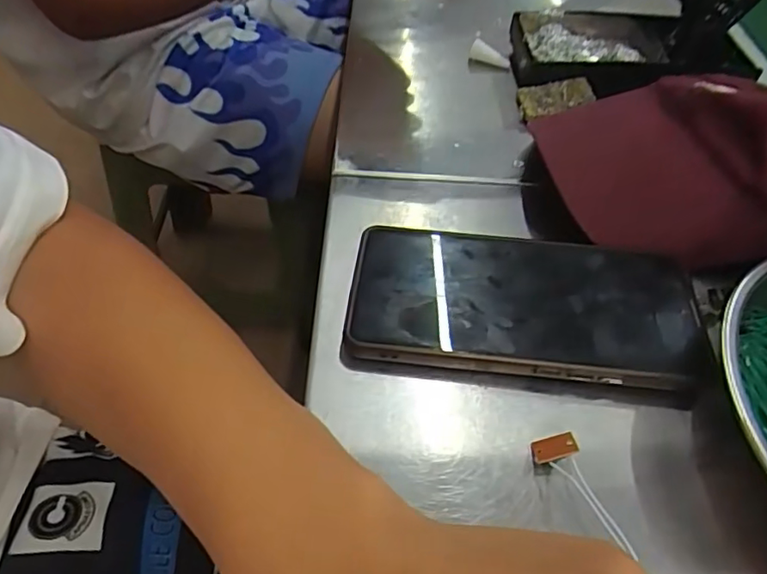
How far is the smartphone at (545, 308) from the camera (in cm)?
27.1
